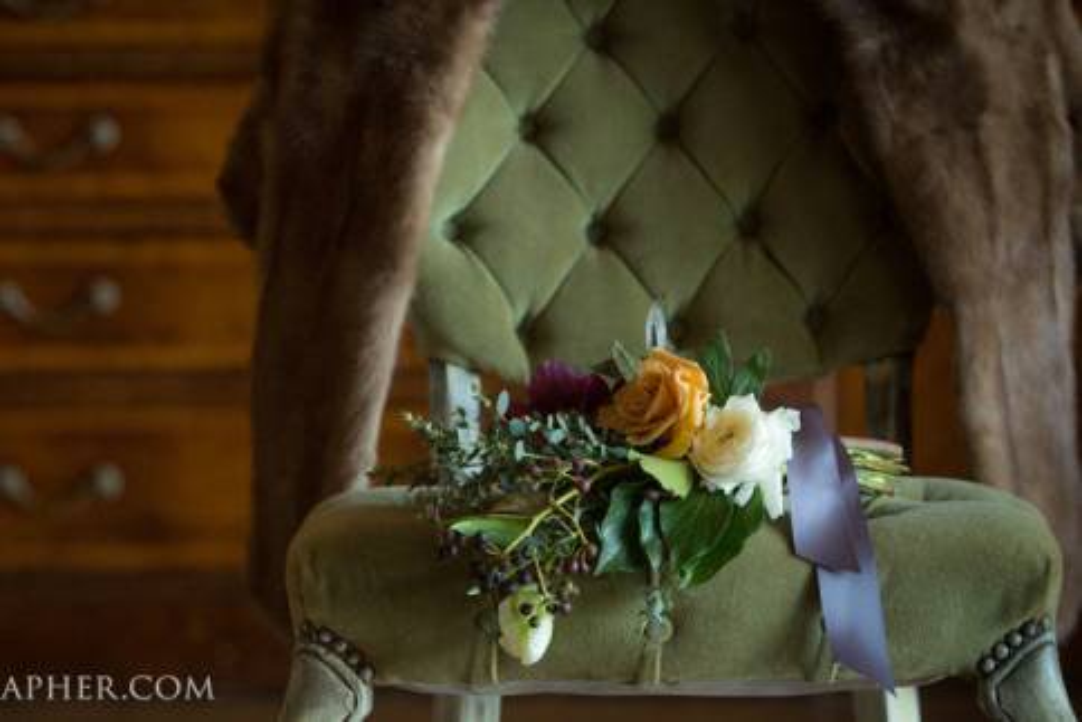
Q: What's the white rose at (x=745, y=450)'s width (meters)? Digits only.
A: 0.07
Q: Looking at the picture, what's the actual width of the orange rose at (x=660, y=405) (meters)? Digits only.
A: 0.07
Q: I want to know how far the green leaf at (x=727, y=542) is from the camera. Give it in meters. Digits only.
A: 1.58
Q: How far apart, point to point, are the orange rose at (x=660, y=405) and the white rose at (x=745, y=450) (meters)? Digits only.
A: 0.07
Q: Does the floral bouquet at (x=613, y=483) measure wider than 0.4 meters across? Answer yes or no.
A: No.
